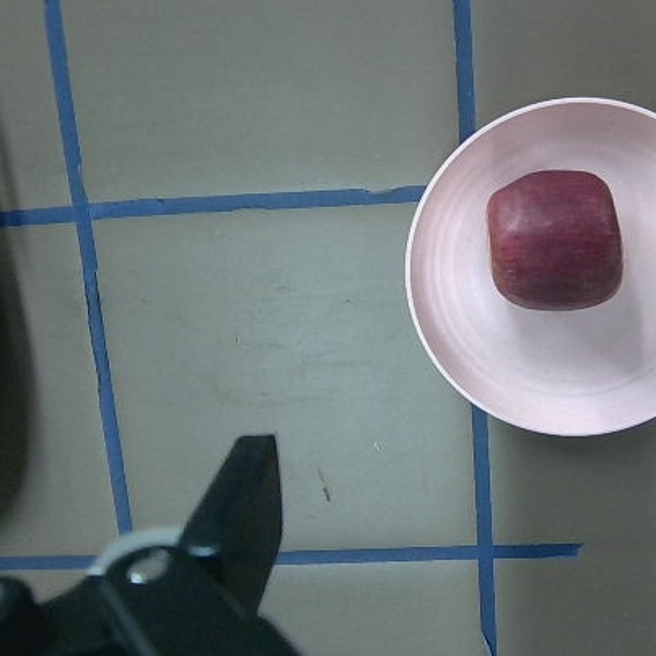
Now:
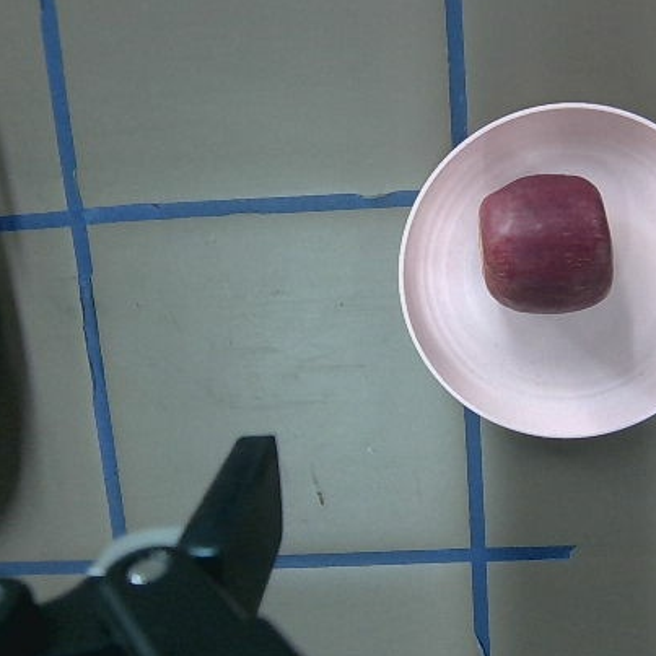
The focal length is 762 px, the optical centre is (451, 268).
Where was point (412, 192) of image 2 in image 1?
[420, 188]
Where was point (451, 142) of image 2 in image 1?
[459, 137]
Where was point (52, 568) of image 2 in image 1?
[60, 563]
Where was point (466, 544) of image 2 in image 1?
[473, 541]
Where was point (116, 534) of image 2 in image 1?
[122, 531]
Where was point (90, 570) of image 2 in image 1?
[91, 569]
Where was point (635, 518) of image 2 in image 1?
[643, 516]
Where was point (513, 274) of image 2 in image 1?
[521, 271]
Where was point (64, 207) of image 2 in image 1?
[68, 202]
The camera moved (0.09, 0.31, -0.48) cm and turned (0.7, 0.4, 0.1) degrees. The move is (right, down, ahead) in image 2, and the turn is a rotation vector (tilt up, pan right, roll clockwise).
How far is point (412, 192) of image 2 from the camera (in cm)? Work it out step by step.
In image 1: (420, 188)
Lens distortion: small
Without the rotation = (420, 188) rotated by (-0.7, -0.4, -0.1) degrees = (415, 197)
Shift in y = 197 - 192 = 5 px, too small to triangulate
Depth by eye ~ 46.2 cm
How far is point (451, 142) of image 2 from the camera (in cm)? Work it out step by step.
In image 1: (459, 137)
Lens distortion: small
Without the rotation = (459, 137) rotated by (-0.7, -0.4, -0.1) degrees = (453, 147)
Shift in y = 147 - 142 = 5 px, too small to triangulate
Depth by eye ~ 45.6 cm
